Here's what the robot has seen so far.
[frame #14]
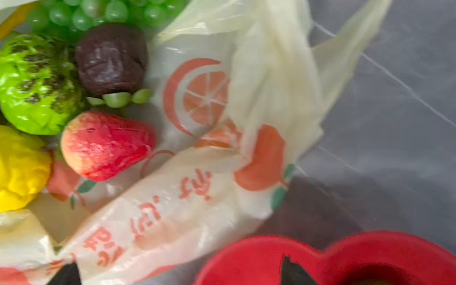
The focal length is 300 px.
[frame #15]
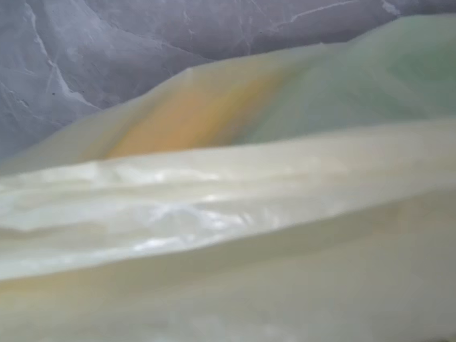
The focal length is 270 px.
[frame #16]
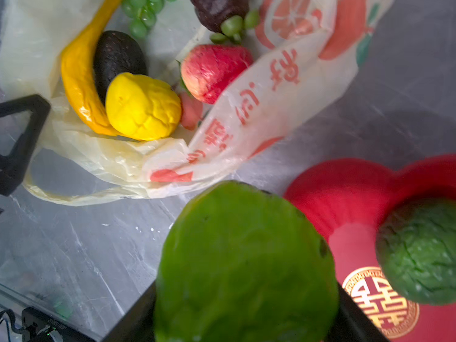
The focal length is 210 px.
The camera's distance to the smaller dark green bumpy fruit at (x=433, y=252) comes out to 120 millimeters.
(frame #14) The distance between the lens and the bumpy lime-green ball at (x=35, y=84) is 186 millimeters.
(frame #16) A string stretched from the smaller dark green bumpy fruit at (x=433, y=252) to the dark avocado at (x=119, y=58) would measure 313 millimeters.
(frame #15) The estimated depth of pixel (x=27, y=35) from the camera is 212 millimeters.
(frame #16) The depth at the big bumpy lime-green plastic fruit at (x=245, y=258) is 67 millimeters.
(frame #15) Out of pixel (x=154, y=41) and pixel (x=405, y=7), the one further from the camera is pixel (x=154, y=41).
